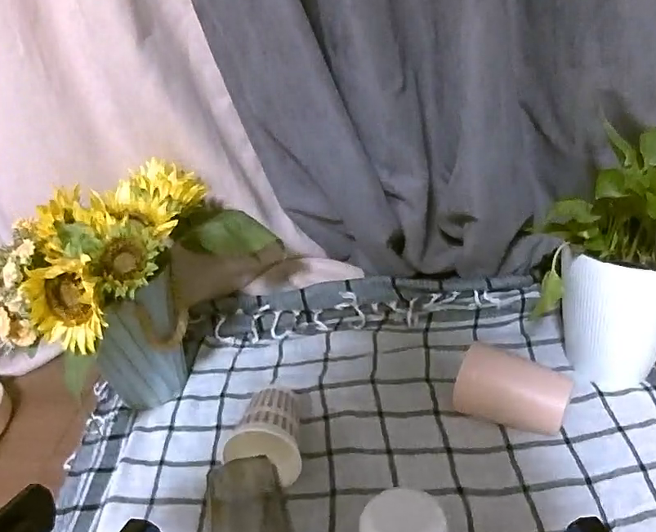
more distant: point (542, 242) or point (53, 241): Point (542, 242).
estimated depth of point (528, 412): 412 millimeters.
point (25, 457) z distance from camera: 524 millimeters.
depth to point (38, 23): 499 millimeters.
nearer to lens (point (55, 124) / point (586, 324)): Point (586, 324).
